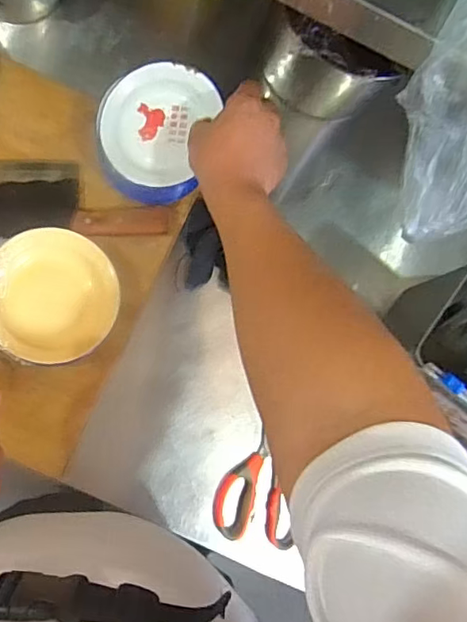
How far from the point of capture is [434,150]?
46.0 cm

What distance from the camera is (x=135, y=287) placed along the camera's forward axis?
2.113 feet

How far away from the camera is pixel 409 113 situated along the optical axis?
1.496 feet

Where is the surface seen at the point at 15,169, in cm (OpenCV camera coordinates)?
(-27.0, -17.4, 61.2)

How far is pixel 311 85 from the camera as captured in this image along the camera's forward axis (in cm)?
75.0

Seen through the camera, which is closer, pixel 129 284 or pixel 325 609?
pixel 325 609

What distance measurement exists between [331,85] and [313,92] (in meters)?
0.02

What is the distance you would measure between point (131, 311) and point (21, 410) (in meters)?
0.18

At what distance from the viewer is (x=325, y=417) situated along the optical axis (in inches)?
13.16

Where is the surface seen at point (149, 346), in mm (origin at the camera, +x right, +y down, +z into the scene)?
(-112, 46, 665)

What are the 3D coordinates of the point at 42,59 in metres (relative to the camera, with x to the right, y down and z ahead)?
(-0.260, -0.337, 0.679)

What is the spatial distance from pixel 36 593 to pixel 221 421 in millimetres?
372

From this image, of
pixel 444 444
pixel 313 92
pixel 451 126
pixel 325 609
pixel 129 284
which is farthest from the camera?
pixel 313 92

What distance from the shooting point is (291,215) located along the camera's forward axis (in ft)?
2.87

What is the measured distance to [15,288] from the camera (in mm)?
558

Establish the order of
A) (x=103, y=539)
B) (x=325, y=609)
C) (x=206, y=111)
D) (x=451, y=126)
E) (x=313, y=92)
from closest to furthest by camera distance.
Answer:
(x=325, y=609) < (x=103, y=539) < (x=451, y=126) < (x=206, y=111) < (x=313, y=92)

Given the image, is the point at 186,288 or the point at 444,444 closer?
the point at 444,444

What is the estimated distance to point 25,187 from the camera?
0.62 meters

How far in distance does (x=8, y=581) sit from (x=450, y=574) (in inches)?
9.96

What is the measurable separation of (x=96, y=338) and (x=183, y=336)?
0.12 m

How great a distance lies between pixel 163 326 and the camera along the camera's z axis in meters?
0.67

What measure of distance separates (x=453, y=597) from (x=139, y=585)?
0.660 ft

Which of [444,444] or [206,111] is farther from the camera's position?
[206,111]
